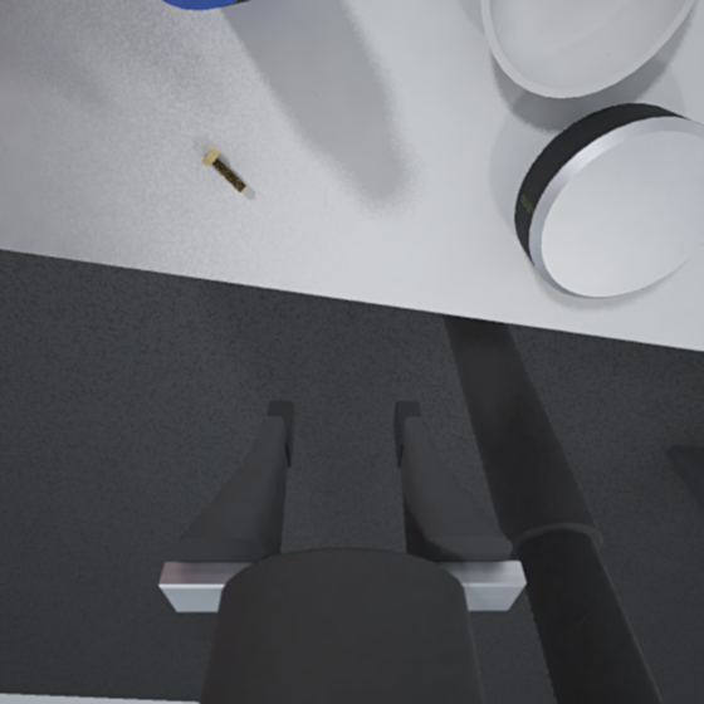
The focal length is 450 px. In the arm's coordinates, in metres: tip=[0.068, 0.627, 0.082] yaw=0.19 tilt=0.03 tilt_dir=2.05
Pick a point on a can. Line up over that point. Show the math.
Can: at (614, 201)
Going straight down, the gripper lands at: (347, 250)
Error right in the picture ≈ 0.115 m
Error up in the picture ≈ 0.043 m
Picture right, in the arm's axes = (cos(yaw), sin(yaw)) = (cos(0.19), sin(0.19)) = (0.982, 0.189)
Picture up, in the arm's axes = (-sin(yaw), cos(yaw)) = (-0.189, 0.982)
Move = error right * picture right + error up * picture up = 0.115 * (0.982, 0.189) + 0.043 * (-0.189, 0.982) = (0.105, 0.064) m
New position = tip + move = (0.068, 0.627) + (0.105, 0.064) = (0.173, 0.691) m
Distance to move = sqrt(0.105^2 + 0.064^2) = 0.123 m
Lined up to begin with (within 0.02 m)? 0.123 >= 0.02, so no
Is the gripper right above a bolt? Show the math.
Bolt: at (223, 170)
Going straight down, the gripper lands at: (347, 250)
Error right in the picture ≈ -0.060 m
Error up in the picture ≈ 0.045 m
Picture right, in the arm's axes = (cos(yaw), sin(yaw)) = (cos(0.19), sin(0.19)) = (0.982, 0.189)
Picture up, in the arm's axes = (-sin(yaw), cos(yaw)) = (-0.189, 0.982)
Move = error right * picture right + error up * picture up = -0.060 * (0.982, 0.189) + 0.045 * (-0.189, 0.982) = (-0.067, 0.033) m
New position = tip + move = (0.068, 0.627) + (-0.067, 0.033) = (0.001, 0.660) m
Distance to move = sqrt((-0.067)^2 + 0.033^2) = 0.075 m
Lined up (within 0.02 m)? 0.075 >= 0.02, so no
